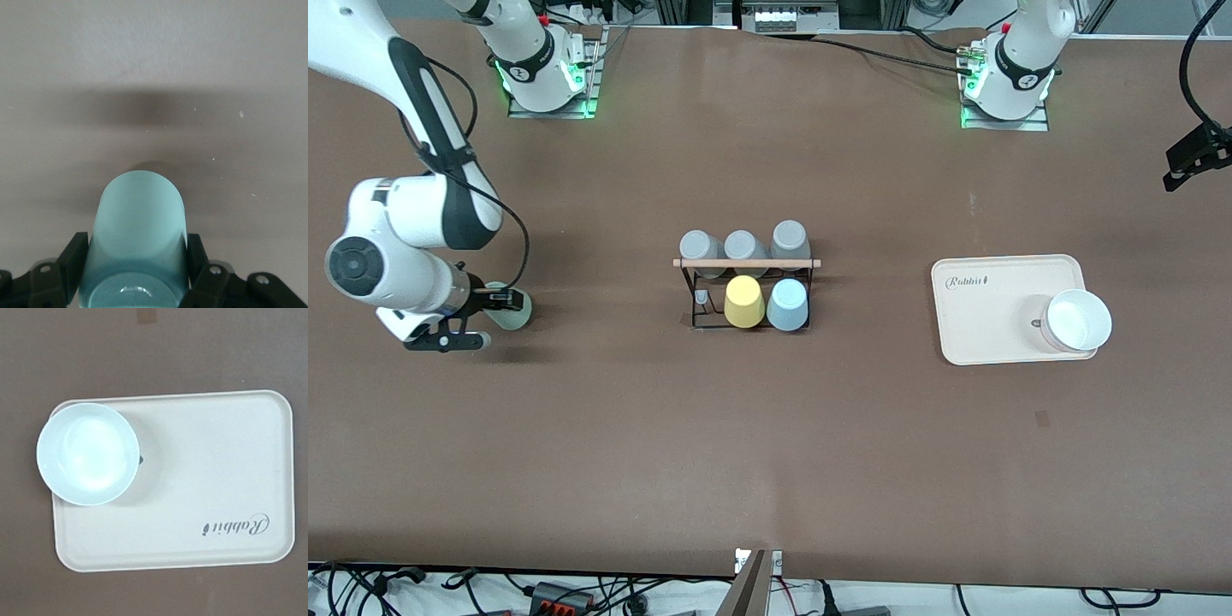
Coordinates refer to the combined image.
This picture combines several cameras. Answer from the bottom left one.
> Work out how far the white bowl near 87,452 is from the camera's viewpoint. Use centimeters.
57.7
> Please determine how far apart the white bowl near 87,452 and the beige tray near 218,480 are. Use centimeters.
17.0
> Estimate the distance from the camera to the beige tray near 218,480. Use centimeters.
59.5
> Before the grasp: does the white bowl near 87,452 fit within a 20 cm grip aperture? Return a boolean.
True
